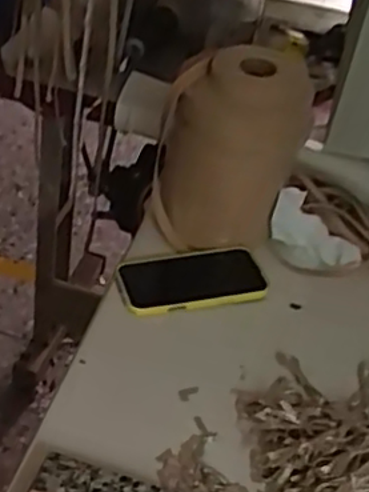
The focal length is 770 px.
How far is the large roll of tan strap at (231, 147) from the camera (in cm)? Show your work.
Opposite edges: (231, 46), (231, 247)
Actual span ≈ 23.2 cm
Apparent span = 247 - 46 = 201 px
Depth = focal length * actual span / apparent span = 770 * 23.2 / 201 = 88.9 cm
